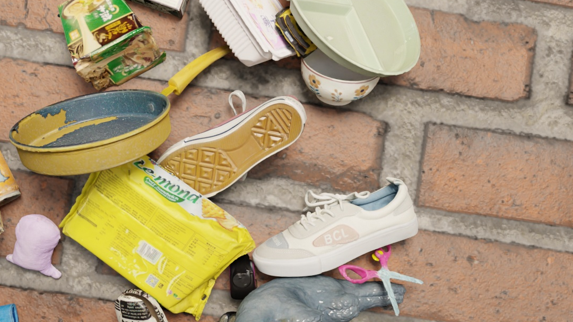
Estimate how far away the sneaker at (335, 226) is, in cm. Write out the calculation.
Opposite edges: (252, 255), (410, 196)
Real size parallel to the image plane ~ 23.5 cm
Size in pixels = sqrt((410 - 252)**2 + (255 - 196)**2) = 169 px
Focal length ~ 490 px
Distance = focal length * real size / size in pixels = 490 * 23.5 / 169 = 68.1 cm
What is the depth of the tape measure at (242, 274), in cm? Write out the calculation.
Opposite edges: (240, 256), (243, 299)
Real size parallel to the image plane ~ 6.1 cm
Size in pixels = sqrt((243 - 240)**2 + (299 - 256)**2) = 43 px
Distance = focal length * real size / size in pixels = 490 * 6.1 / 43 = 69.5 cm
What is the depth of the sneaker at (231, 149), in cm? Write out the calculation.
Opposite edges: (190, 186), (292, 96)
Real size parallel to the image plane ~ 19.2 cm
Size in pixels = sqrt((292 - 190)**2 + (186 - 96)**2) = 136 px
Distance = focal length * real size / size in pixels = 490 * 19.2 / 136 = 69.2 cm
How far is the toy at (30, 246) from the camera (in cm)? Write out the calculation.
Opposite edges: (42, 215), (43, 274)
Real size parallel to the image plane ~ 8.3 cm
Size in pixels = sqrt((43 - 42)**2 + (274 - 215)**2) = 59 px
Distance = focal length * real size / size in pixels = 490 * 8.3 / 59 = 68.9 cm
